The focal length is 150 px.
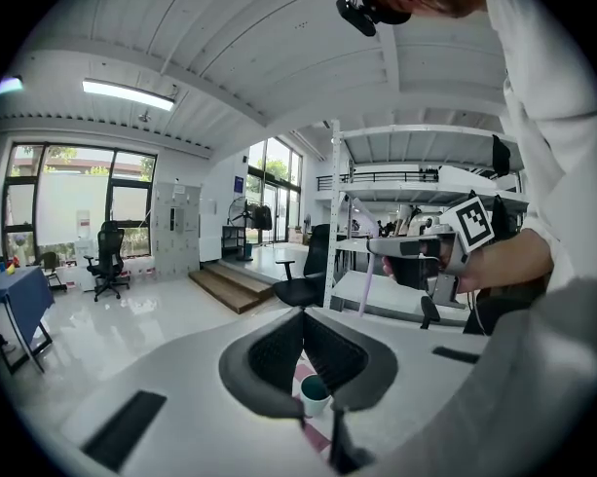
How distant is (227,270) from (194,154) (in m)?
2.740

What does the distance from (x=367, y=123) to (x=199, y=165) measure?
234.52 inches

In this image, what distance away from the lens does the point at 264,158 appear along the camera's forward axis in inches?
186.01

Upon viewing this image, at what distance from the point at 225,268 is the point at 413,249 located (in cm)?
310.5

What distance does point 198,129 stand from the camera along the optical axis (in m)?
2.066

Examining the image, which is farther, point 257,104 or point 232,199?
point 232,199

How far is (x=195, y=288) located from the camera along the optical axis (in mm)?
2124

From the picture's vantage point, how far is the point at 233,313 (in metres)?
1.649

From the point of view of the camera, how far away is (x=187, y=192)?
7.837 ft

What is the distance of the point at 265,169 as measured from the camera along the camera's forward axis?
15.914 ft

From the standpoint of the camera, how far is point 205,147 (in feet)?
9.042

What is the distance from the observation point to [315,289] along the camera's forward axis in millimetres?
1484

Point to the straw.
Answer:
[369,276]

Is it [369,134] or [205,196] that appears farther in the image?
[205,196]

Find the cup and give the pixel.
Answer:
(316, 394)

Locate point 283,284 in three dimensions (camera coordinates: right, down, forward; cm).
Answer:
(-16.1, 51.3, 157.8)

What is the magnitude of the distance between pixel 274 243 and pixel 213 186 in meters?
2.981

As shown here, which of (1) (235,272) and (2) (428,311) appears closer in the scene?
(2) (428,311)

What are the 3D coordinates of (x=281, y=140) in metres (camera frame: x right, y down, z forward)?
(-0.685, -4.043, 5.374)
